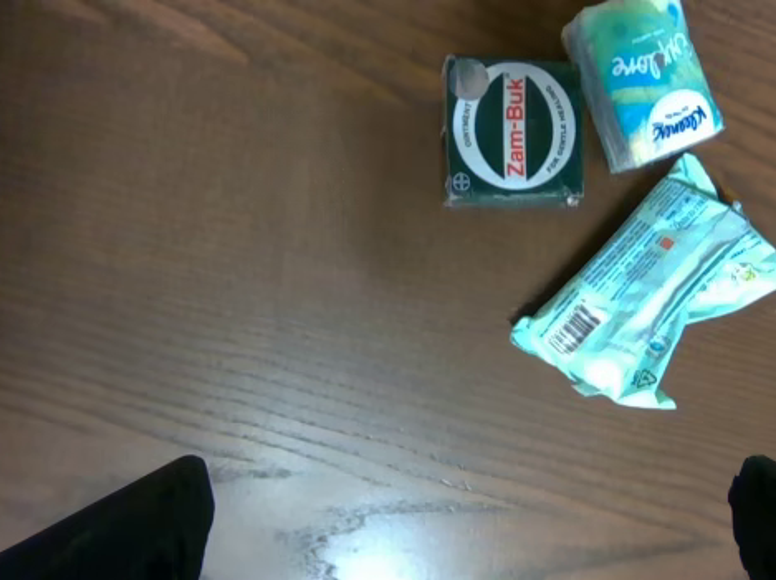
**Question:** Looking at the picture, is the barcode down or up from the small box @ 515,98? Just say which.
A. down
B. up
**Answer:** A

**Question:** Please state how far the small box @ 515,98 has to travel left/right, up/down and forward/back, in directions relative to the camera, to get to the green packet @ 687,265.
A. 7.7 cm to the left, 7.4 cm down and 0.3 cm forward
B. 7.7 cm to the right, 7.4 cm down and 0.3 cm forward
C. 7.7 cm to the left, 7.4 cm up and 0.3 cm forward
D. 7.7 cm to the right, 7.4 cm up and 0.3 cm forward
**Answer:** B

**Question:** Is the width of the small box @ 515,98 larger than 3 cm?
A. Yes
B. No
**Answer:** A

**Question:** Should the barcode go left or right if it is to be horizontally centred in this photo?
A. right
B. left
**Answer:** B

